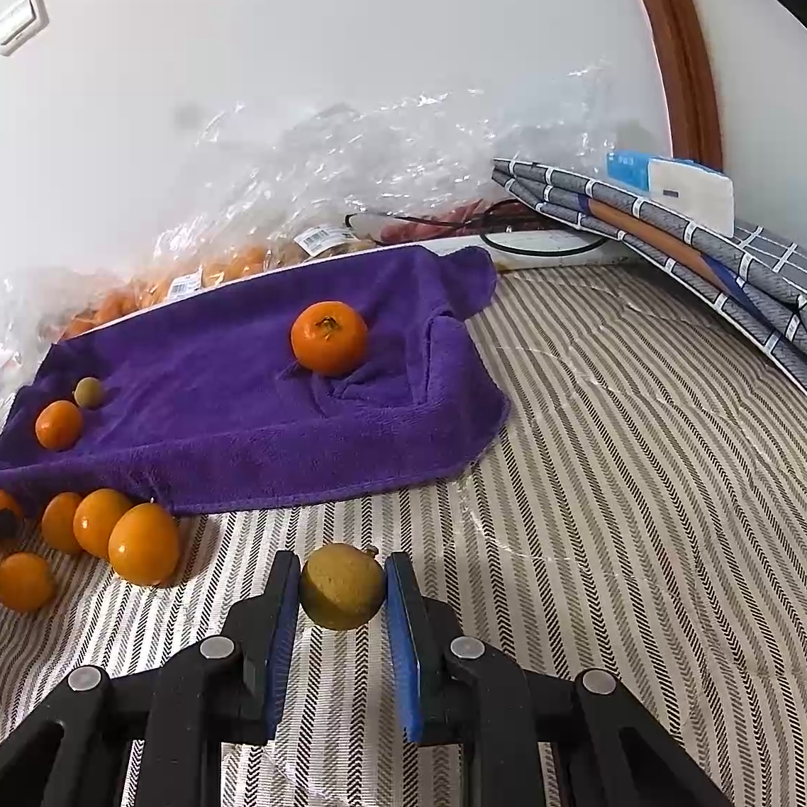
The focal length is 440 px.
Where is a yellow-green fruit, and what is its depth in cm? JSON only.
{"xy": [342, 580], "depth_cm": 10.8}
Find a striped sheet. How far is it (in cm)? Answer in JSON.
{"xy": [681, 526], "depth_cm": 12.8}
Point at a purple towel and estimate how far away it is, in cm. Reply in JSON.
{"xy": [209, 420], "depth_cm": 25.3}
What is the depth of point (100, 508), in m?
0.184
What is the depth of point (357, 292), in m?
0.308
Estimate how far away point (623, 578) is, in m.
0.124
